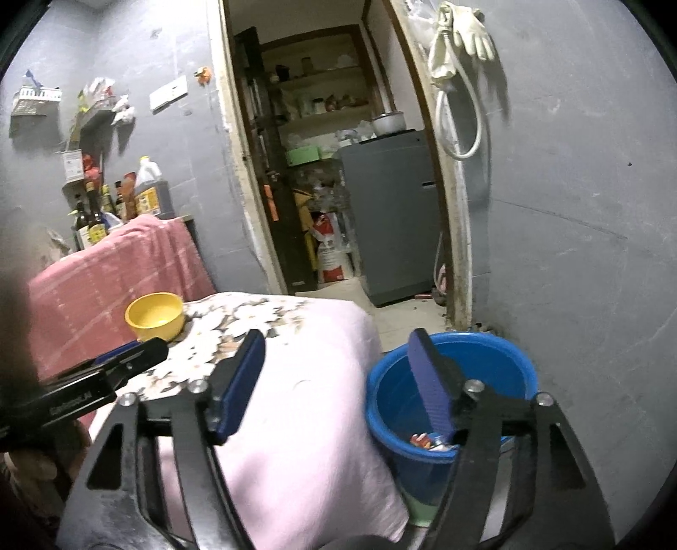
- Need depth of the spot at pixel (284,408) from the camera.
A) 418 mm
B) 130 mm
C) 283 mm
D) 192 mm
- C)
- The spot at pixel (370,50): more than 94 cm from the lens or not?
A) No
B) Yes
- B)
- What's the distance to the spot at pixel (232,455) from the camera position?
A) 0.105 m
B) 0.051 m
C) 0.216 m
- C)
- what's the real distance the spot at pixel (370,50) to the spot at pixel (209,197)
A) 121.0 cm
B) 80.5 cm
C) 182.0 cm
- C)
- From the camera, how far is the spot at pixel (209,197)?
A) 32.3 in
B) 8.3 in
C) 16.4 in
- A)
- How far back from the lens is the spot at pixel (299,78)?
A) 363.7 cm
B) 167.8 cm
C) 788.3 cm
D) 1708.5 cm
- B)
